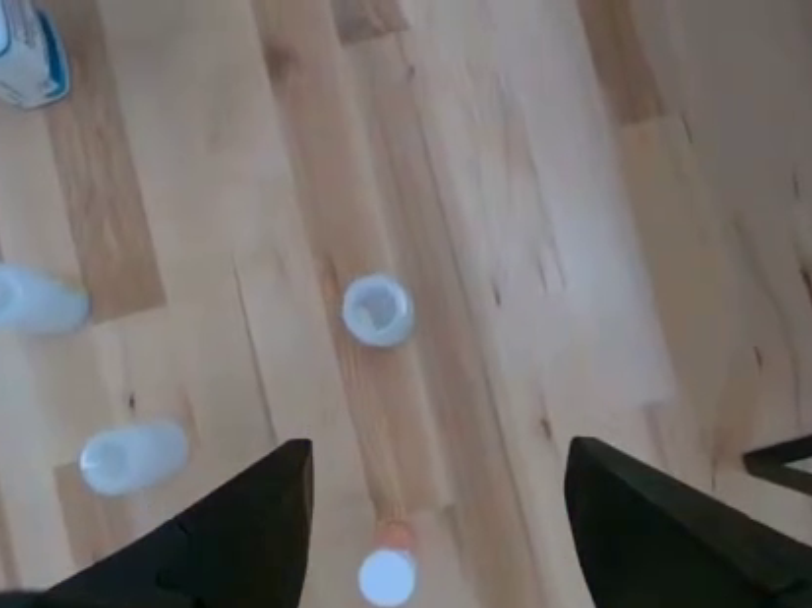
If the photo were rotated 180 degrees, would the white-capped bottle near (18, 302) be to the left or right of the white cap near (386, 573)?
right

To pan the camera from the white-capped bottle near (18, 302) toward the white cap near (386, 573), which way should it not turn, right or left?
left

